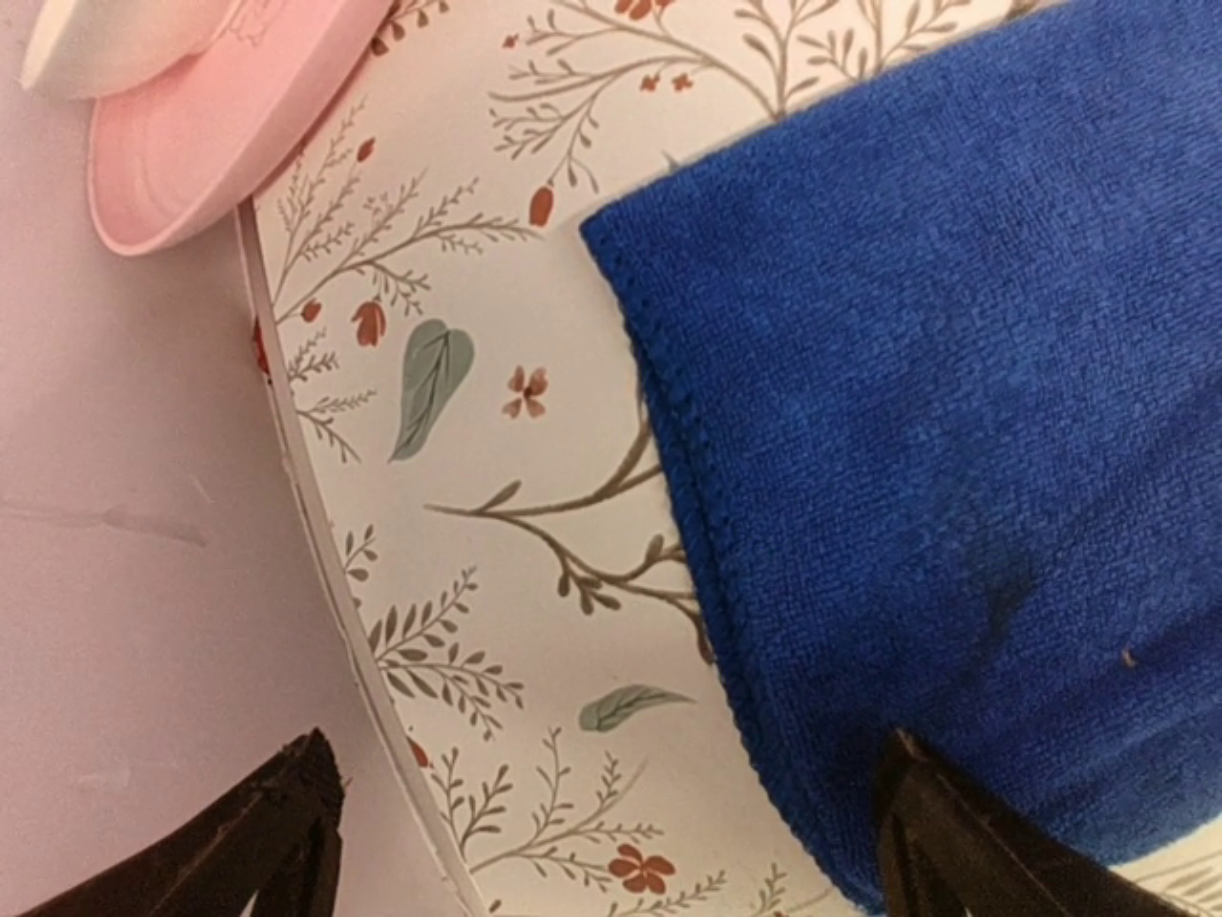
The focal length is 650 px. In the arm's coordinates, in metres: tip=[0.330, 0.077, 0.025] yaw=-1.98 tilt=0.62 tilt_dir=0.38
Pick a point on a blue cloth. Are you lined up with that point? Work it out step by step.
Blue cloth: pixel (923, 310)
Where the gripper would land if it went straight down: (665, 723)
Error right in the image ~ 0.044 m
Error up in the image ~ 0.072 m
Image right, in the arm's axes = (cos(yaw), sin(yaw)) = (cos(-1.98), sin(-1.98)) = (-0.398, -0.917)
Image up, in the arm's axes = (-sin(yaw), cos(yaw)) = (0.917, -0.398)
Move = error right * image right + error up * image up = 0.044 * (-0.398, -0.917) + 0.072 * (0.917, -0.398) = (0.049, -0.069) m
Target = tip + move = (0.330, 0.077) + (0.049, -0.069) = (0.379, 0.008) m
Length of the move = sqrt(0.049**2 + (-0.069)**2) = 0.085 m
Lined up (within 0.02 m)? 0.085 >= 0.02, so no
